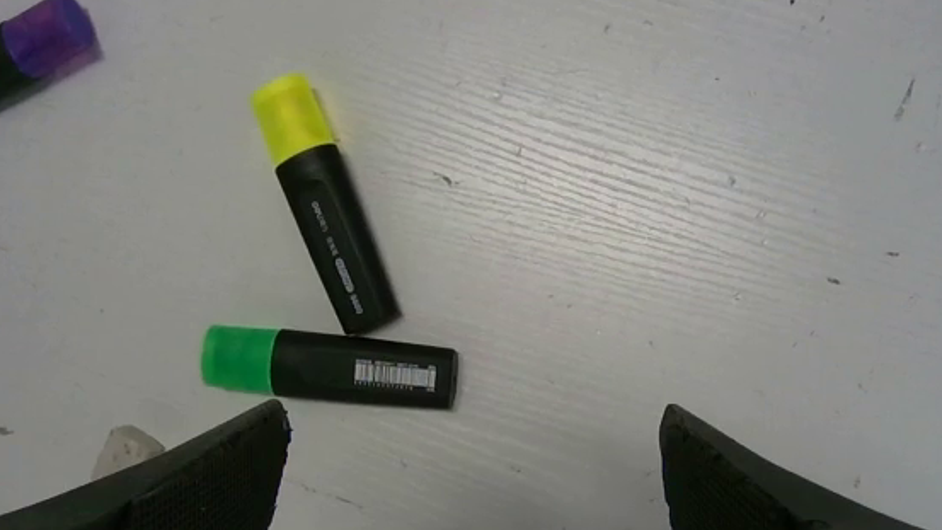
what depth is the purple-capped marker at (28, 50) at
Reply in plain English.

Estimated at 11.2 inches.

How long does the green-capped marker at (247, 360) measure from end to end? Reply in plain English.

Estimated 4.1 inches.

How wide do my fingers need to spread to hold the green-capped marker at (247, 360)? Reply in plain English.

1.0 inches wide.

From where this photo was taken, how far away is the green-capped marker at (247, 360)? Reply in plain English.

Estimated at 10.6 inches.

